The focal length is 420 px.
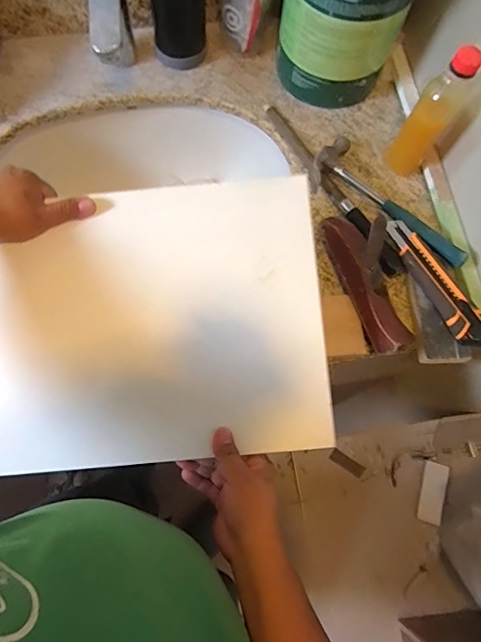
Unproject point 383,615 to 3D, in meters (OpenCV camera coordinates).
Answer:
(0.417, 0.861, 1.220)

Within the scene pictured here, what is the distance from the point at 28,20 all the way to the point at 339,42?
1.555 ft

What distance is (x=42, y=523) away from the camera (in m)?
0.312

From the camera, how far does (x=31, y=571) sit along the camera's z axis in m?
0.253

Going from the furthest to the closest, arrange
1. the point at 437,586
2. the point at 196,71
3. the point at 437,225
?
the point at 437,586, the point at 196,71, the point at 437,225

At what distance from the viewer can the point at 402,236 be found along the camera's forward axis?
56.6 cm

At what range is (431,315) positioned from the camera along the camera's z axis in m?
0.552

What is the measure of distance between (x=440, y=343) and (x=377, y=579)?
1.063 metres

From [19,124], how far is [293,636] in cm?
73.4

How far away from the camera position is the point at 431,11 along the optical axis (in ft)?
1.995

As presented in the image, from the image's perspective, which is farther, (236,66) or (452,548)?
(452,548)

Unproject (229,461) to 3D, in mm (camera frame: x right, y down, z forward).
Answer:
(-12, 143, 424)

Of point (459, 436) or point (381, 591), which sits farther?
point (381, 591)

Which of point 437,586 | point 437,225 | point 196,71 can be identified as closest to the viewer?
point 437,225

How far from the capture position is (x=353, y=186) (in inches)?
24.53

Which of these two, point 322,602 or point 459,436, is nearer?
point 459,436

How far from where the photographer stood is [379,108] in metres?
0.678

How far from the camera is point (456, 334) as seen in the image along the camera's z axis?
1.742 feet

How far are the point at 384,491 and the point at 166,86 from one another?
50.27 inches

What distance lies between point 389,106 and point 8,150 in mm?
593

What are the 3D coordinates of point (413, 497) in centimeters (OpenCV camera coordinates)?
(54.8, 55.9, 133.9)

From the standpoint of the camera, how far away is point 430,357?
526 mm

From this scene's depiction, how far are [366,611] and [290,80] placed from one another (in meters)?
1.372
